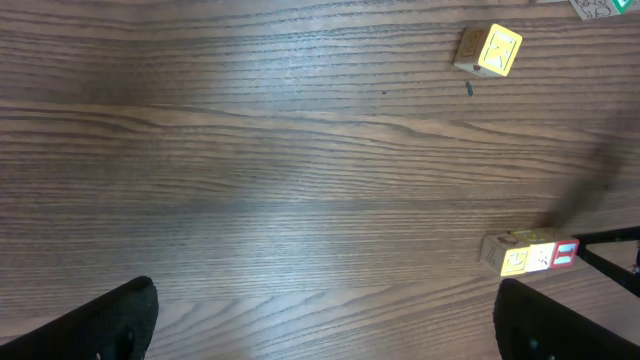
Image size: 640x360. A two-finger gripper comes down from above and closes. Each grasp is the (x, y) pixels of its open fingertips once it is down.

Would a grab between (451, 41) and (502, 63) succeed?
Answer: Yes

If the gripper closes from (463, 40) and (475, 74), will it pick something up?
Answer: No

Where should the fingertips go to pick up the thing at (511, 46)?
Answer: [[473, 93], [494, 13]]

